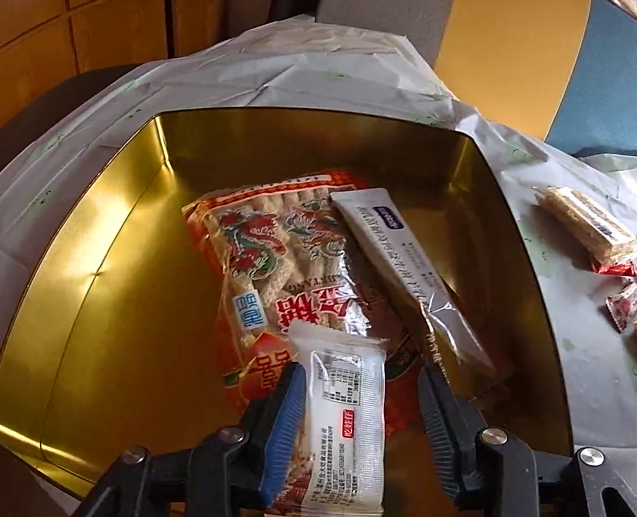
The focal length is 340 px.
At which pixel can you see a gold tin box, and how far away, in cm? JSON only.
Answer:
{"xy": [105, 282], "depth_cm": 20.3}

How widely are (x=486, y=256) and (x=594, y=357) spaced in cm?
11.7

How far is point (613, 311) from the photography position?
200 millimetres

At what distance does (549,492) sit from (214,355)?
0.168 meters

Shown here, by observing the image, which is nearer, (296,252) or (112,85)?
(296,252)

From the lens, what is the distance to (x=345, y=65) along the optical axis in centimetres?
45.8

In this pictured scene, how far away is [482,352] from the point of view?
0.156 m

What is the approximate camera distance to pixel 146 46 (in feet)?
2.681

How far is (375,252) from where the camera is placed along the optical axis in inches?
7.72

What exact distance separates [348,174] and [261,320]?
15.2 cm

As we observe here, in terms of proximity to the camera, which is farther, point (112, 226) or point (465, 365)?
point (112, 226)

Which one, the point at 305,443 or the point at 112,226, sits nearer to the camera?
the point at 305,443

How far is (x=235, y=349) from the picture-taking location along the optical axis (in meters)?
0.162

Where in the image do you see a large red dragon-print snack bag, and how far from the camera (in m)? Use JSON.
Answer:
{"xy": [275, 272], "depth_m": 0.187}

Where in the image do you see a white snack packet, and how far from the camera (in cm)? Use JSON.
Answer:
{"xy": [346, 419], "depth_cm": 13.1}

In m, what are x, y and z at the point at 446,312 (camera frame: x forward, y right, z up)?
(0.167, 0.067, -0.028)

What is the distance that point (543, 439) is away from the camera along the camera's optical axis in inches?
4.42

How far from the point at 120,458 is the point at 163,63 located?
2.053 ft

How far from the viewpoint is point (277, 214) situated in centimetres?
22.3

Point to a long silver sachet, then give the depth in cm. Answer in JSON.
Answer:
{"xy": [407, 272], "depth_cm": 18.3}

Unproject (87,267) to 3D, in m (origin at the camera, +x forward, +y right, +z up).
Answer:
(0.195, -0.162, -0.003)
